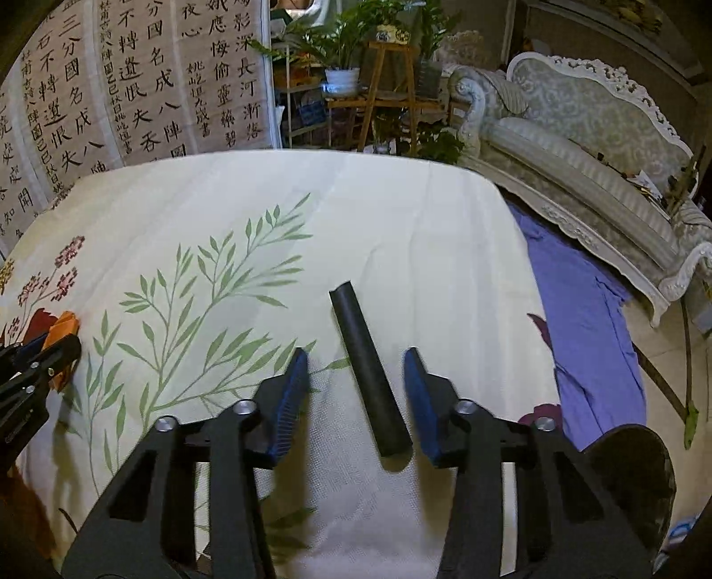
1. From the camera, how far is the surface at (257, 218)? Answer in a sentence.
It's about 19.9 centimetres away.
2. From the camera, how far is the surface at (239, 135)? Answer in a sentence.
It's about 88.9 centimetres away.
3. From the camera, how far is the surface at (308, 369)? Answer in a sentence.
It's about 12.2 centimetres away.
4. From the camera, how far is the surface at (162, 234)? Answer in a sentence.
It's about 18.8 centimetres away.
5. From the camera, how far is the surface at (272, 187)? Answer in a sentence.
It's about 22.9 centimetres away.
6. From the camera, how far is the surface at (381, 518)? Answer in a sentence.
It's about 8.1 centimetres away.
